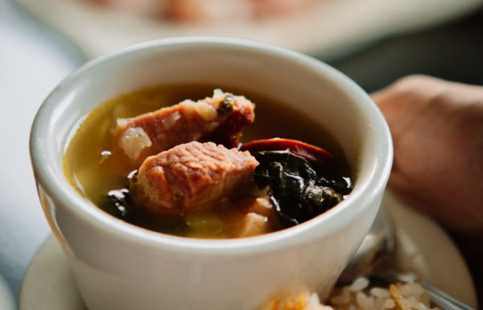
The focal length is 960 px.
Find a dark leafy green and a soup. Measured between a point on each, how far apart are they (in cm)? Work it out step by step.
Dark leafy green: pixel (296, 186), depth ≈ 27.1 cm
Soup: pixel (225, 212), depth ≈ 26.7 cm
Offset across the image ≈ 2.1 cm
Depth offset = 27.1 - 26.7 = 0.4 cm
Distance = √(offset across the image² + depth offset²) = √(2.1² + 0.4²) = 2.1 cm
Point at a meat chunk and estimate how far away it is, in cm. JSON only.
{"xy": [185, 125], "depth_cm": 28.0}
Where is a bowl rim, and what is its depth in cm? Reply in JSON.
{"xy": [204, 245], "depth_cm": 23.9}
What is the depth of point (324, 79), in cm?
29.8
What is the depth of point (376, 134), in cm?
27.7
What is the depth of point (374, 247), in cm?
31.1
